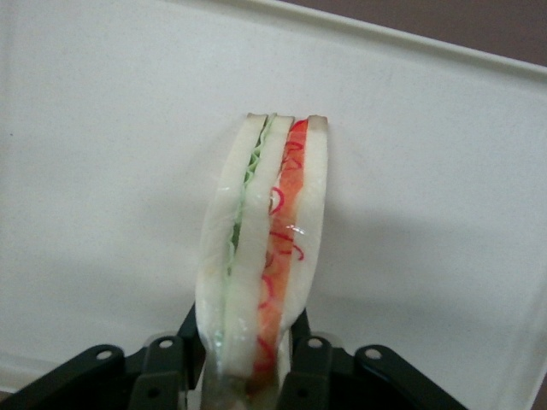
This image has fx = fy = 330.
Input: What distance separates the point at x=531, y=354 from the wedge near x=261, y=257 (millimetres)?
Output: about 211 mm
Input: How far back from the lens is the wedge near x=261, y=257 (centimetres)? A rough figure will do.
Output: about 13 cm
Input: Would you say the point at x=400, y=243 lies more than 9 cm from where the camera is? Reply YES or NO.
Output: YES
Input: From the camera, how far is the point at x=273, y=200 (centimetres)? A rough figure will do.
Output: about 13 cm
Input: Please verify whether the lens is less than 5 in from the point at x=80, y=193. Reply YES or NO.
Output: NO
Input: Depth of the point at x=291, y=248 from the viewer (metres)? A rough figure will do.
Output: about 0.13 m
